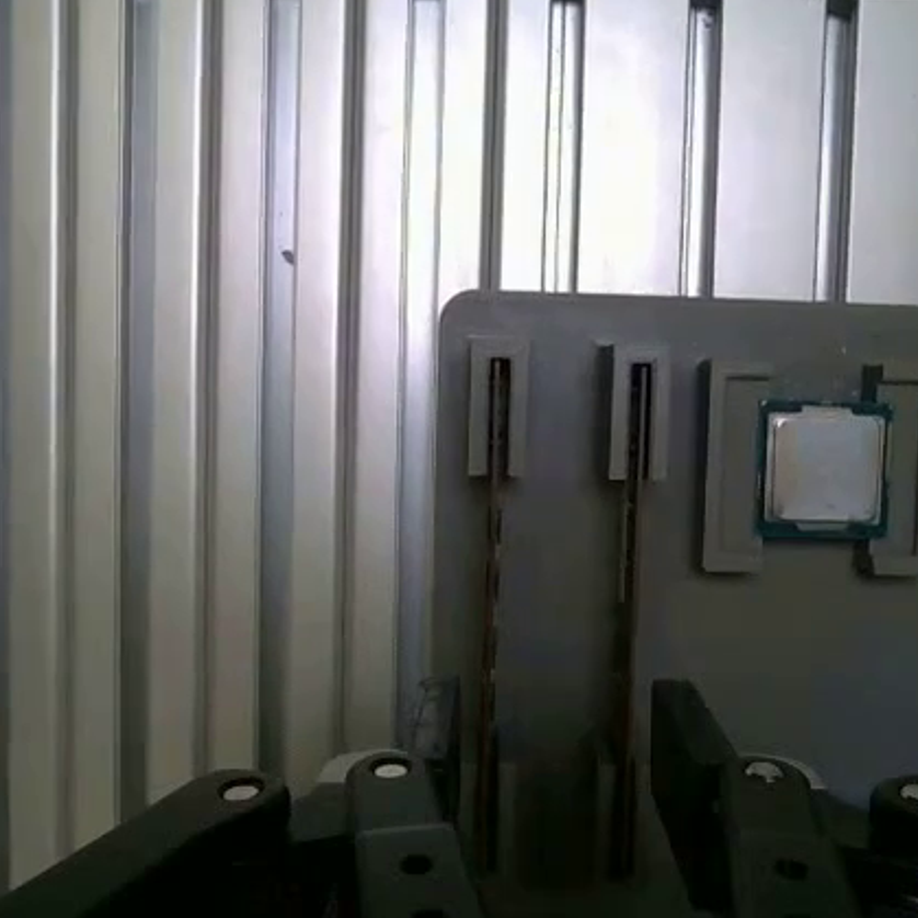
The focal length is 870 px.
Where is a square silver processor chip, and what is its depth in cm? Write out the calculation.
Pixel: (824, 450)
Edges: (822, 529), (826, 407)
Apparent size = √((826 - 822)² + (529 - 407)²) = 122 px
Actual size ≈ 3.3 cm
Distance = focal length × actual size / apparent size = 870 × 3.3 / 122 = 23.5 cm
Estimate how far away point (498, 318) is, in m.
0.237
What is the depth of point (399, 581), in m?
0.249
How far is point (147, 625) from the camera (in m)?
0.248
